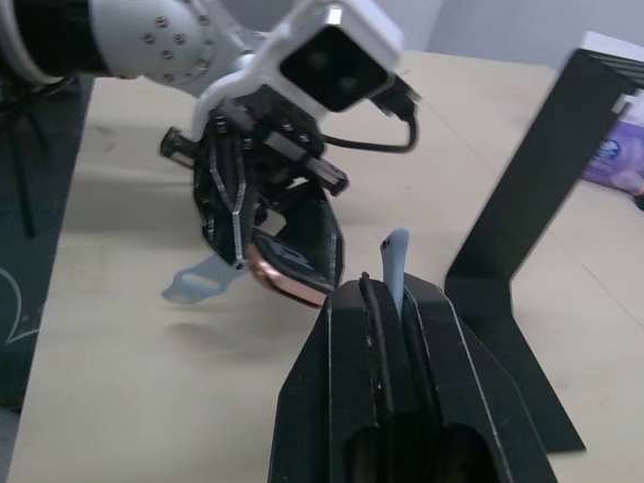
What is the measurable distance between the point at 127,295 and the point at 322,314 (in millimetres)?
210

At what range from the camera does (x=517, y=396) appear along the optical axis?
0.060 meters

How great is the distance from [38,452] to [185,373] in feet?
0.219

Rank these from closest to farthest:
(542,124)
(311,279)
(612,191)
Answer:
(311,279)
(542,124)
(612,191)

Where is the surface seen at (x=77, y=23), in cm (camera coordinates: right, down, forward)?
(-12.5, -11.1, 22.5)

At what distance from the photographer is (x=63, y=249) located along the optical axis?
10.57 inches

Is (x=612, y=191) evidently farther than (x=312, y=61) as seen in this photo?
Yes

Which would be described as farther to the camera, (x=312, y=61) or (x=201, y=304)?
(x=201, y=304)

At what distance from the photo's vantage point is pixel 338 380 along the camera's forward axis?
0.062 meters

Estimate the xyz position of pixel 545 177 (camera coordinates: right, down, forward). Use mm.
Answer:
(126, -36, 243)

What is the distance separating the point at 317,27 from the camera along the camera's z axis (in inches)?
6.89

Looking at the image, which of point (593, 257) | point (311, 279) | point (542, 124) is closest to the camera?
point (311, 279)

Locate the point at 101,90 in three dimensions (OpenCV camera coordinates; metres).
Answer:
(-0.212, -0.145, 0.423)

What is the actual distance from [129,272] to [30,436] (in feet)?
0.333

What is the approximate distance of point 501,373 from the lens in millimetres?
63

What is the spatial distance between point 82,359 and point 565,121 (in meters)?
0.271

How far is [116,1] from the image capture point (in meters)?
0.222

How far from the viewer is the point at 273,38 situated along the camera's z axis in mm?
192

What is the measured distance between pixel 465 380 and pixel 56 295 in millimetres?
246

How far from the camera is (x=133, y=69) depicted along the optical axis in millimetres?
246

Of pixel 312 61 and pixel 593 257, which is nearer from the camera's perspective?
pixel 312 61

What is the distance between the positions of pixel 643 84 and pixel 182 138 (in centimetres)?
22.6

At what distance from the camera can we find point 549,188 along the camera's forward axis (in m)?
0.249
